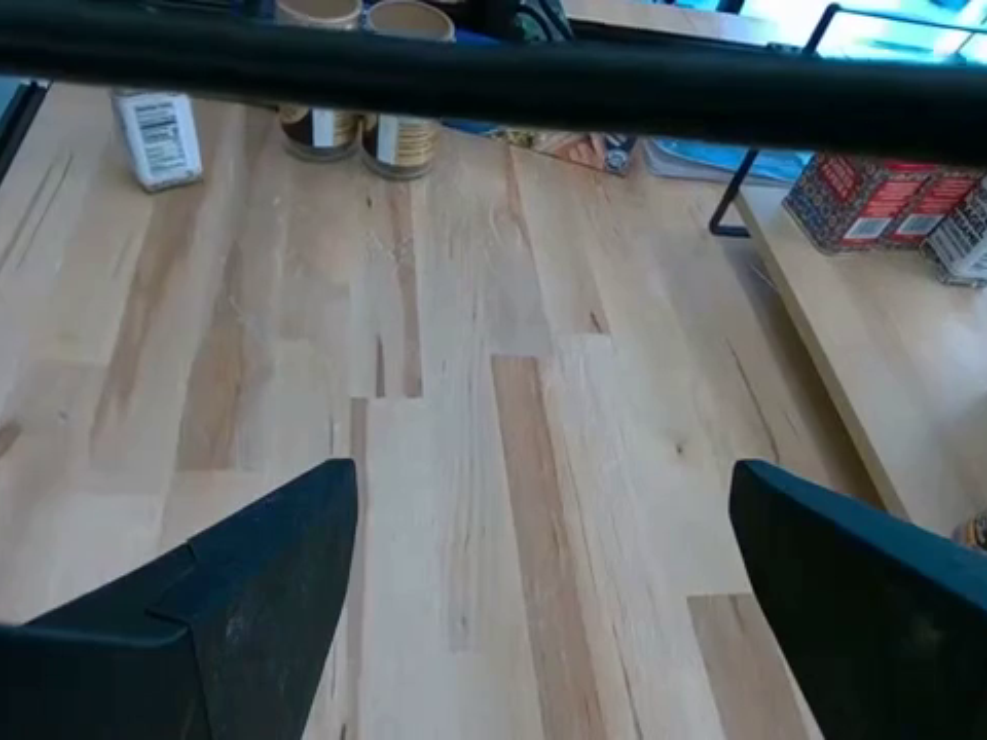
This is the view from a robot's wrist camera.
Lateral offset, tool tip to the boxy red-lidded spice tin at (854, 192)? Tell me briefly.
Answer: 0.239 m right, approximately.
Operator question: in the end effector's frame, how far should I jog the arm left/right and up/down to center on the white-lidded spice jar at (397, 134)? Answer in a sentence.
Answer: Move the gripper 0.076 m left and 0.050 m up.
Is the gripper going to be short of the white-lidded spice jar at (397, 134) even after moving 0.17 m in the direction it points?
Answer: yes
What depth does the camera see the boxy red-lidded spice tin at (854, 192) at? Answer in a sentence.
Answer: That's 0.450 m.
